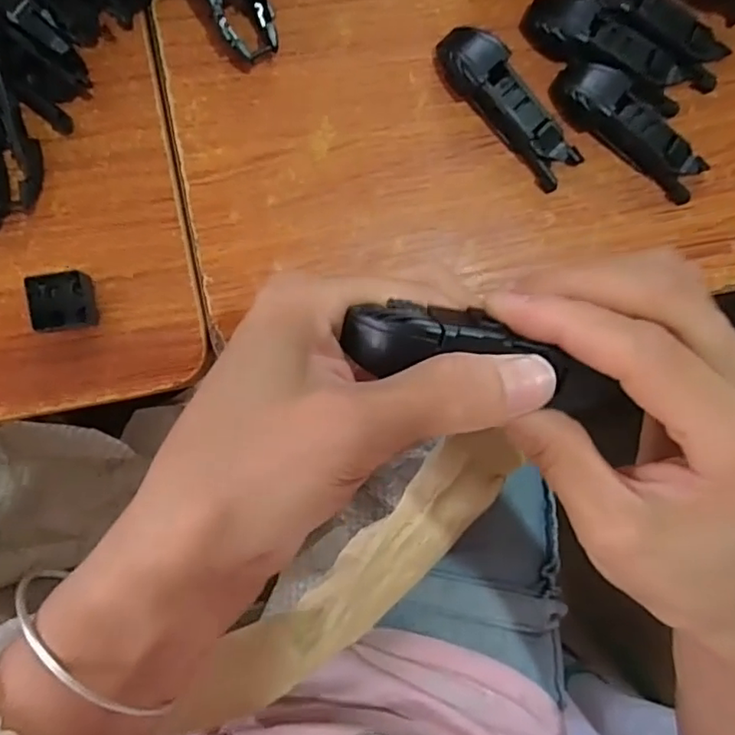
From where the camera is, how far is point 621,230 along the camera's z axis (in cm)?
25.8

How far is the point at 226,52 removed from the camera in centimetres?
23.6

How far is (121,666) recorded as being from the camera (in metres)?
0.161

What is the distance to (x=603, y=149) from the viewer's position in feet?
0.844

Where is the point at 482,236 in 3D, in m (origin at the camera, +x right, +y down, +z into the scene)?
(0.047, -0.054, 0.250)

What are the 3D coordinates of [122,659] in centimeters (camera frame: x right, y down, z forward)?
(-6.4, 7.7, 16.0)

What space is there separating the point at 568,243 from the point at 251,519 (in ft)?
0.589

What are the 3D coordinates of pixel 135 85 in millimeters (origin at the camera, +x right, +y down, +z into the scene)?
(-89, -108, 234)

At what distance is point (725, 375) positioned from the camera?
15.0cm

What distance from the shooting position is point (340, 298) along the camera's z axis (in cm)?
16.3

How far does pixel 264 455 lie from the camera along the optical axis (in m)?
0.139

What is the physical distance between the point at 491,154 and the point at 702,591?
0.176m

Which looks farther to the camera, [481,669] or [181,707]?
[481,669]

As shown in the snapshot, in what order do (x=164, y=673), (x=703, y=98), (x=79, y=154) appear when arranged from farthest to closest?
(x=703, y=98), (x=79, y=154), (x=164, y=673)

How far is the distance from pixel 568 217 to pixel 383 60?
9.8 centimetres

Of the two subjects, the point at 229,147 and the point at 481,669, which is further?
the point at 481,669

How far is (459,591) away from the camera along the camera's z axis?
360 millimetres

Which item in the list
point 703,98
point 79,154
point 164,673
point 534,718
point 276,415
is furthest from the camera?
point 534,718

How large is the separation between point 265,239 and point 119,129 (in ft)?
0.226

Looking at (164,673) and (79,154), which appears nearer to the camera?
(164,673)

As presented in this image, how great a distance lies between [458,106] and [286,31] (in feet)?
0.243

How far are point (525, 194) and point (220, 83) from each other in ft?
0.425

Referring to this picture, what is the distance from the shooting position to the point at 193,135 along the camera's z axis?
23.5 cm
